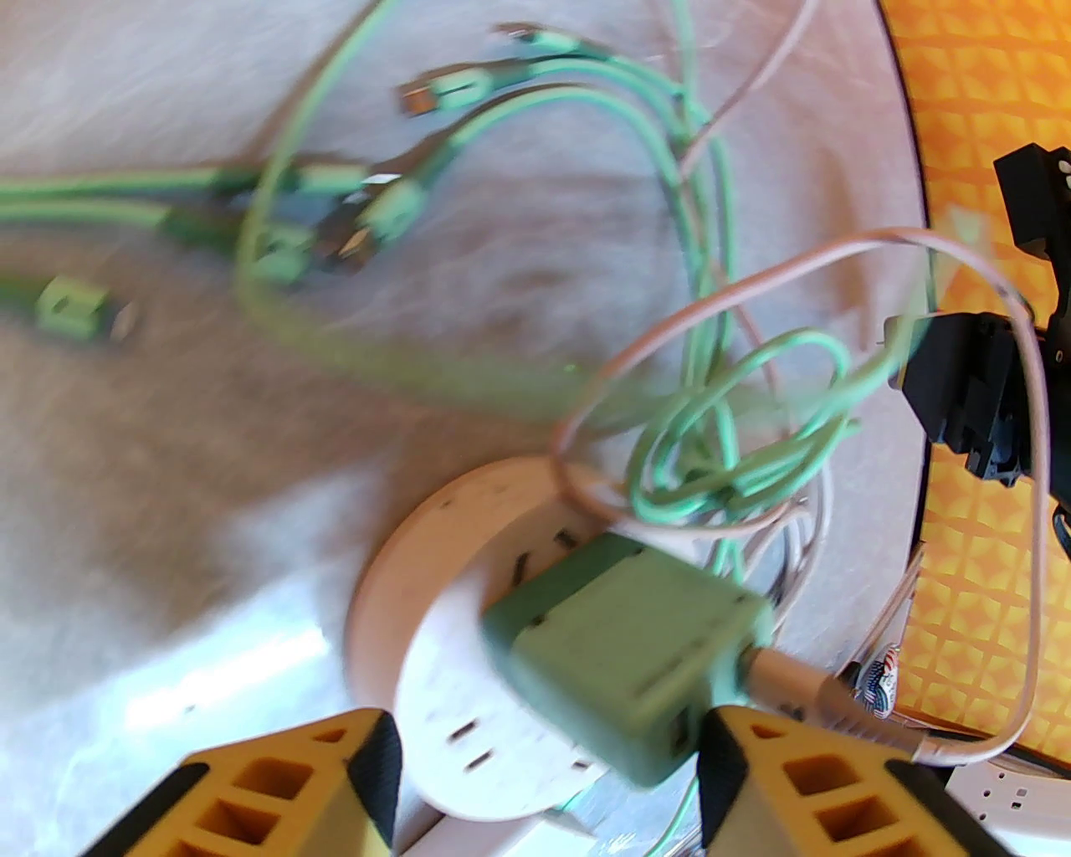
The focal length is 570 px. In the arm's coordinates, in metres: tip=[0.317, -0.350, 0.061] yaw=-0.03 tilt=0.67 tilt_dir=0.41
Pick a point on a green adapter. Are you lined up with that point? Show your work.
Green adapter: at (622, 644)
Where the gripper would land if lowered vertically: (442, 657)
Gap right in the image: about 0.019 m
Gap up in the image: about 0.012 m
Image right, in the arm's axes = (cos(yaw), sin(yaw)) = (cos(-0.03), sin(-0.03)) = (1.000, -0.030)
Image up, in the arm's axes = (-sin(yaw), cos(yaw)) = (0.030, 1.000)
Move = gap right * image right + gap up * image up = 0.019 * (1.000, -0.030) + 0.012 * (0.030, 1.000) = (0.019, 0.011) m
Goal = tip + move = (0.317, -0.350) + (0.019, 0.011) = (0.336, -0.339) m
Length of the move = sqrt(0.019^2 + 0.011^2) = 0.022 m
Lined up (within 0.02 m)? 0.022 >= 0.02, so no
